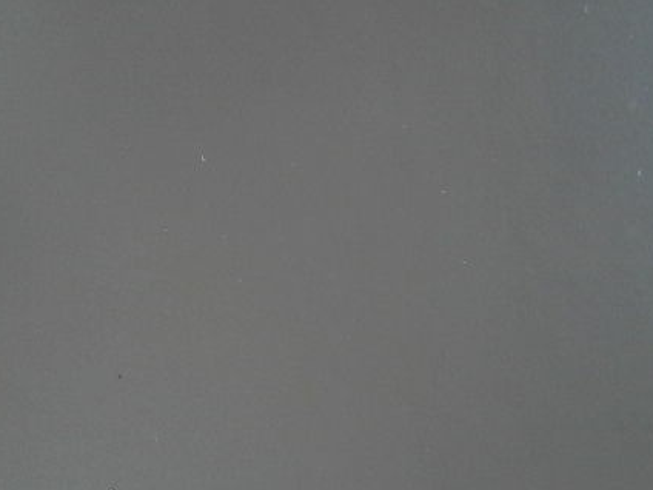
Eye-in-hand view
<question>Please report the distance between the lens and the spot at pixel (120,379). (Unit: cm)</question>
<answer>Somewhere near 36.6 cm.</answer>
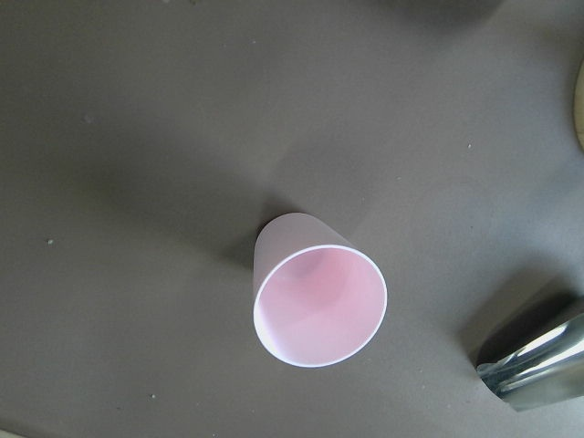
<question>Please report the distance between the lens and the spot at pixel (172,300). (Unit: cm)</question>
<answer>Somewhere near 30.5 cm.</answer>
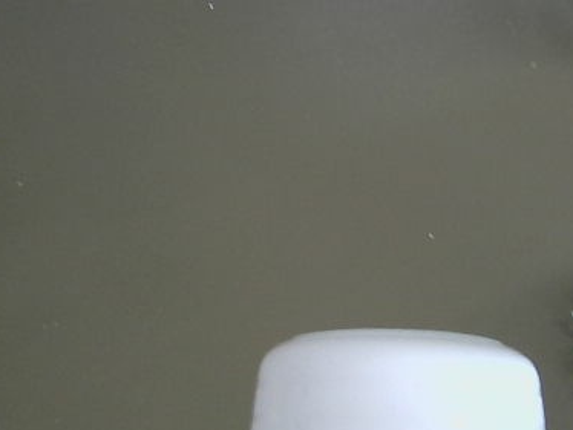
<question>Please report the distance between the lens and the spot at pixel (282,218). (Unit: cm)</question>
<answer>Somewhere near 43.9 cm.</answer>
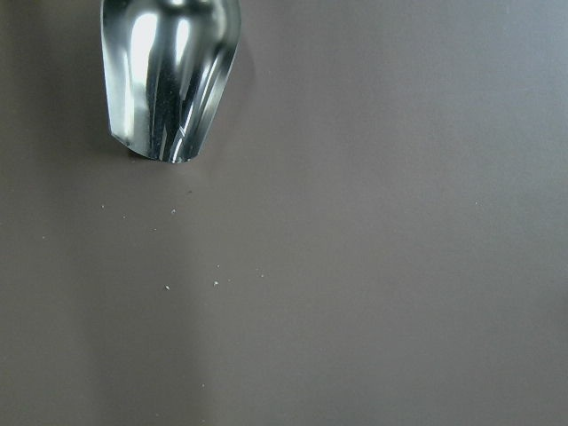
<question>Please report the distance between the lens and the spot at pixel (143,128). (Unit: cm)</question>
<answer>Somewhere near 30.6 cm.</answer>
